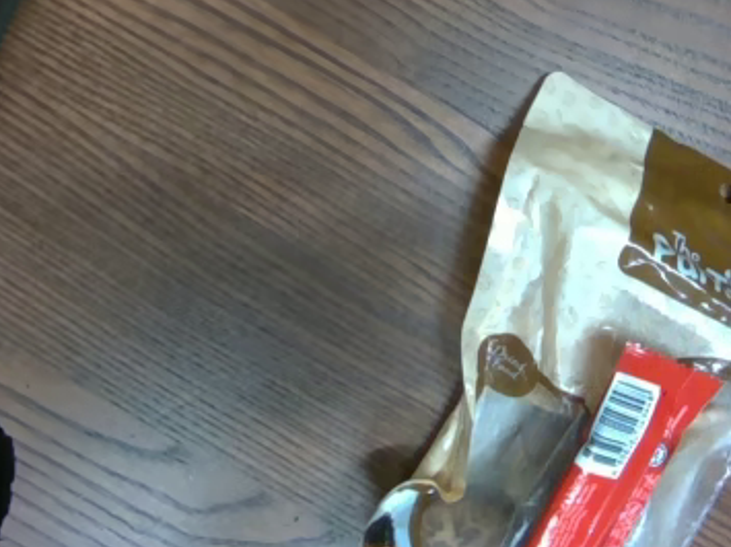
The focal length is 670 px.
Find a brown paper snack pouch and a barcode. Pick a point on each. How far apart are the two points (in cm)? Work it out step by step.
Brown paper snack pouch: at (649, 253), depth ≈ 21.2 cm
Barcode: at (633, 393), depth ≈ 20.3 cm
Offset across the image ≈ 4.3 cm
Depth offset = 21.2 - 20.3 = 0.9 cm
Total distance = sqrt(offset across the image^2 + depth offset^2) = sqrt(4.3^2 + 0.9^2) = 4.4 cm
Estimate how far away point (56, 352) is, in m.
0.256
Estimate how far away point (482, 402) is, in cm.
24.0
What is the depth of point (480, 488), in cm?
24.1
